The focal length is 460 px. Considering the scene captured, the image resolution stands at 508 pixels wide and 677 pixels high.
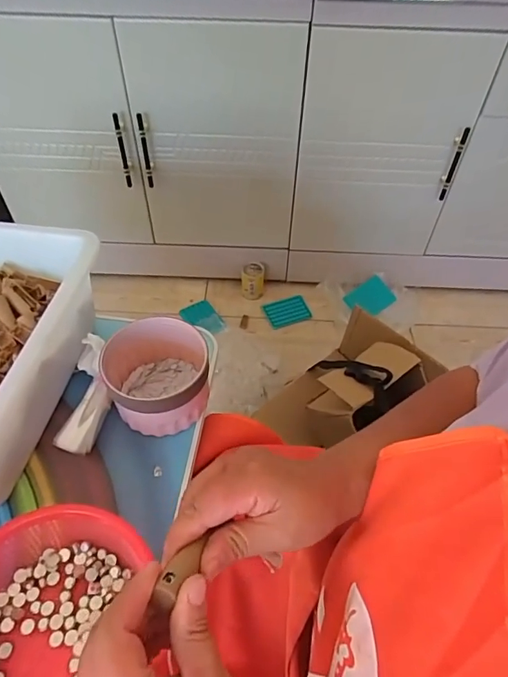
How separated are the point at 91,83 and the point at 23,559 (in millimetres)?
902

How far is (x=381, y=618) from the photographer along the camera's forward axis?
0.254 meters

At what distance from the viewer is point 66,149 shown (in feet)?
3.417

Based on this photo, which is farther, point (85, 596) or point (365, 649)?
point (85, 596)

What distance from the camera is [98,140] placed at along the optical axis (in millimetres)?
1025

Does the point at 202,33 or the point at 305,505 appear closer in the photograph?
the point at 305,505

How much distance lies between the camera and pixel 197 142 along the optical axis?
1.036 m

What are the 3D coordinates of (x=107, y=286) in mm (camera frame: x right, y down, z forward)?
(-434, -154, 1347)

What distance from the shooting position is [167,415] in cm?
48.0

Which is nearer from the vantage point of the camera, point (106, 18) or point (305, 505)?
point (305, 505)

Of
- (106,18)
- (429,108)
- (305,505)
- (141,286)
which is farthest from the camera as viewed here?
(141,286)

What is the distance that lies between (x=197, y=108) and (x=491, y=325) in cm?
94.3

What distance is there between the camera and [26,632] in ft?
1.264

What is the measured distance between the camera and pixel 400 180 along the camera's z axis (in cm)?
107.1

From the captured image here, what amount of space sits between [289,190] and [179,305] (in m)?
0.440

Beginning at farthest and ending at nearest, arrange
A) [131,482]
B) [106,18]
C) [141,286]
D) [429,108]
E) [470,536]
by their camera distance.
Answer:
1. [141,286]
2. [429,108]
3. [106,18]
4. [131,482]
5. [470,536]

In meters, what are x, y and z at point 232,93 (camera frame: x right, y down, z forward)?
(-0.045, -0.514, 0.954)

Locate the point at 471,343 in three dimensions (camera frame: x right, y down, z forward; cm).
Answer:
(57.2, 1.3, 119.8)

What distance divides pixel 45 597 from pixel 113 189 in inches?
37.12

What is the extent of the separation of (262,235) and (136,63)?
1.813 ft

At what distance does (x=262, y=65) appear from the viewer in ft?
2.957

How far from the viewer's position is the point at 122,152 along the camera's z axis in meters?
1.042

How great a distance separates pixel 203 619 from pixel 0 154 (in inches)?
44.45
